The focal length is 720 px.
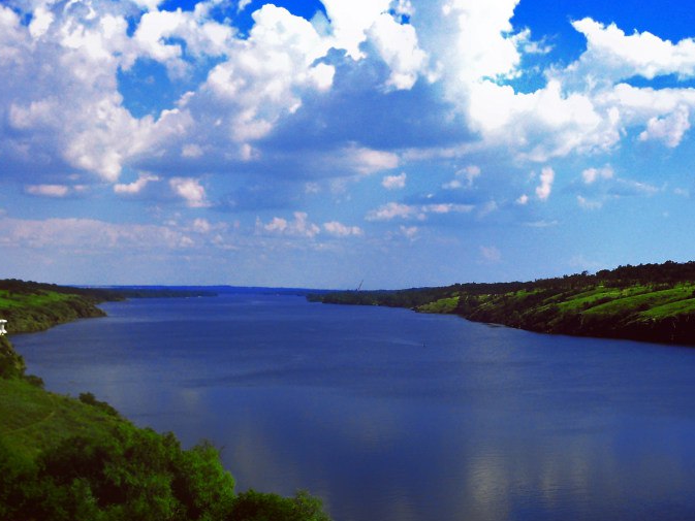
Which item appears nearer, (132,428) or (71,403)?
(132,428)

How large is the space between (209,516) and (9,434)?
70.9 feet

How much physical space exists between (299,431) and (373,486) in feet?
64.9

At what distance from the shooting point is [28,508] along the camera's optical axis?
33931 millimetres

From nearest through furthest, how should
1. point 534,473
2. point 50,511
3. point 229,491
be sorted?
point 50,511
point 229,491
point 534,473

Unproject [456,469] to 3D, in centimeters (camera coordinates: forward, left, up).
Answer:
(5474, -838, -1609)

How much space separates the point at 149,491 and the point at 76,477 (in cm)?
370

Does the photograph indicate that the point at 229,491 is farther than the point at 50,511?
Yes

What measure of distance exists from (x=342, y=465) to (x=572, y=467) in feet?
57.9

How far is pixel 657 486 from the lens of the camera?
49.1 metres

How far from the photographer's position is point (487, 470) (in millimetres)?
53996

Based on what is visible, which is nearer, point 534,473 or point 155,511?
point 155,511

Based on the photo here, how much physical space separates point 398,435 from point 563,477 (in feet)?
62.0

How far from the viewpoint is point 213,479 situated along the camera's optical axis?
130 ft

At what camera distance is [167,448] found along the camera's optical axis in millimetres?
42558

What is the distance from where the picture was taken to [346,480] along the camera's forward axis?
52391 mm

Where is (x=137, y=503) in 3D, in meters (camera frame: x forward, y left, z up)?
(33.48, 9.73, -11.39)

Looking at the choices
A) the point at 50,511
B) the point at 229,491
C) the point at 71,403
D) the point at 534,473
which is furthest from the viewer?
the point at 71,403

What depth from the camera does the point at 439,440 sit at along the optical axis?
65324 millimetres

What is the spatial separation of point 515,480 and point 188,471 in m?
24.2

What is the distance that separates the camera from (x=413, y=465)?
185ft

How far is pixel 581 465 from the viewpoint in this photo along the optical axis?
5513cm

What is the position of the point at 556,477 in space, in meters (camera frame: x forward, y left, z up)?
(51.92, -15.15, -15.81)
